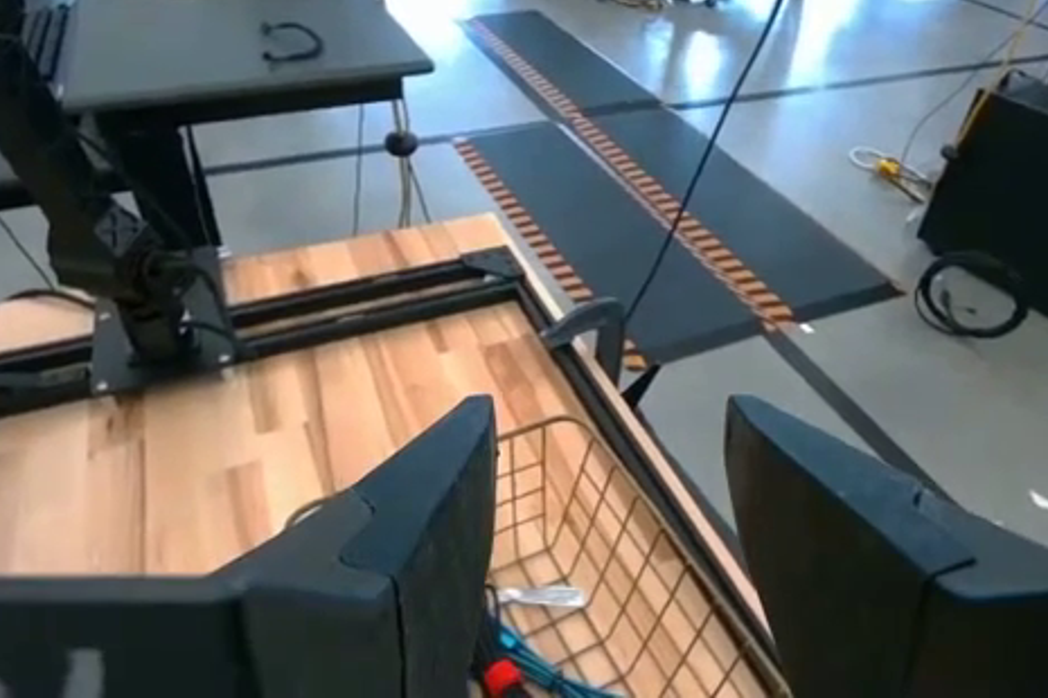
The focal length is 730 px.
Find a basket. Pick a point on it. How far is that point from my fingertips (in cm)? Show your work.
Where the fingertips would meet: pixel (622, 421), depth ≈ 10.9 cm
Basket: pixel (654, 642), depth ≈ 53.0 cm
Forward = object depth − fingertip depth = 53.0 − 10.9 = 42.1 cm
Right of the fingertips ≈ 6.5 cm
Down from the fingertips ≈ 23.4 cm
Total distance = √(forward² + right² + down²) = √(42.1² + 6.5² + 23.4²) = 48.6 cm
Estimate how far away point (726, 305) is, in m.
2.21
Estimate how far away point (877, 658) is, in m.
0.07
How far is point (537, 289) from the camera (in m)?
0.83
